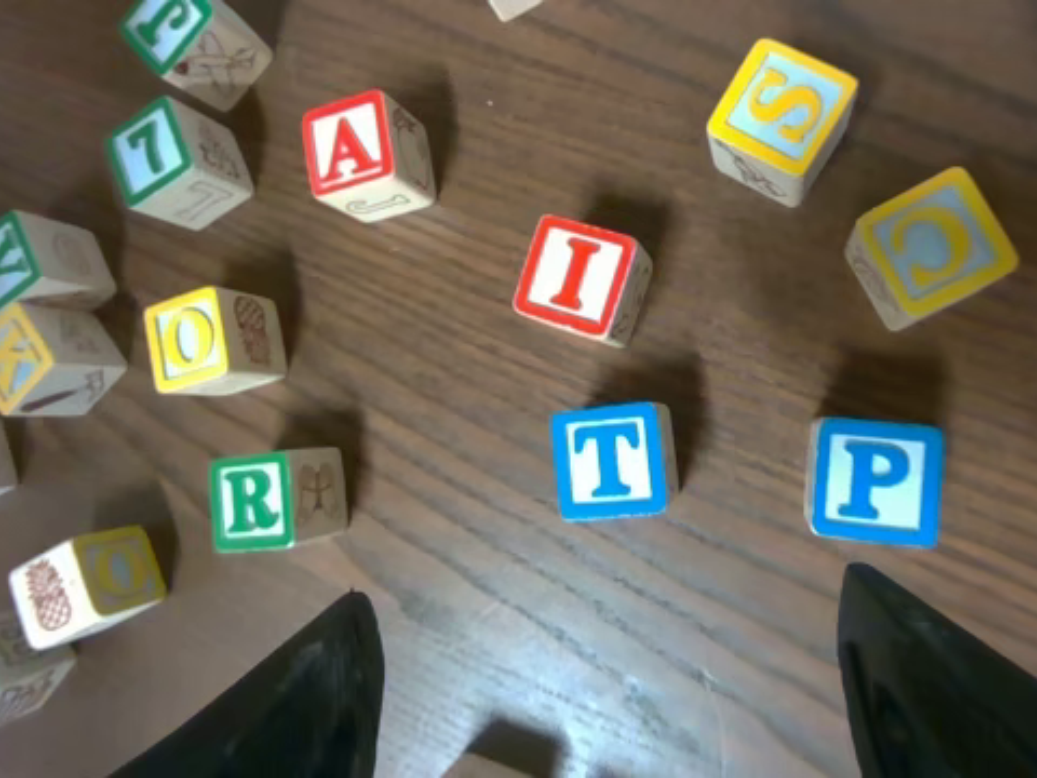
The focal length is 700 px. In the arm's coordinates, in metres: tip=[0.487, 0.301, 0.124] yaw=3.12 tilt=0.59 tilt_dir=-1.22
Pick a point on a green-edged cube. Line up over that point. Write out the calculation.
Green-edged cube: pixel (277, 489)
Spot straight below the gripper: (686, 545)
Offset right in the image ≈ -0.123 m
Offset up in the image ≈ 0.015 m
Image right, in the arm's axes = (cos(yaw), sin(yaw)) = (cos(3.12), sin(3.12)) = (-1.000, 0.022)
Image up, in the arm's axes = (-sin(yaw), cos(yaw)) = (-0.022, -1.000)
Move = offset right * image right + offset up * image up = -0.123 * (-1.000, 0.022) + 0.015 * (-0.022, -1.000) = (0.123, -0.018) m
Goal = tip + move = (0.487, 0.301) + (0.123, -0.018) = (0.610, 0.283) m
Length of the move = sqrt(0.123^2 + (-0.018)^2) = 0.124 m
Lined up to begin with (within 0.02 m)? 0.124 >= 0.02, so no
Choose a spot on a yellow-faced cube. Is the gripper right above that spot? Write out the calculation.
Yellow-faced cube: pixel (776, 128)
Spot straight below the gripper: (686, 545)
Offset right in the image ≈ 0.029 m
Offset up in the image ≈ 0.113 m
Image right, in the arm's axes = (cos(yaw), sin(yaw)) = (cos(3.12), sin(3.12)) = (-1.000, 0.022)
Image up, in the arm's axes = (-sin(yaw), cos(yaw)) = (-0.022, -1.000)
Move = offset right * image right + offset up * image up = 0.029 * (-1.000, 0.022) + 0.113 * (-0.022, -1.000) = (-0.031, -0.112) m
Goal = tip + move = (0.487, 0.301) + (-0.031, -0.112) = (0.456, 0.189) m
Length of the move = sqrt((-0.031)^2 + (-0.112)^2) = 0.116 m
Lined up (within 0.02 m)? 0.116 >= 0.02, so no
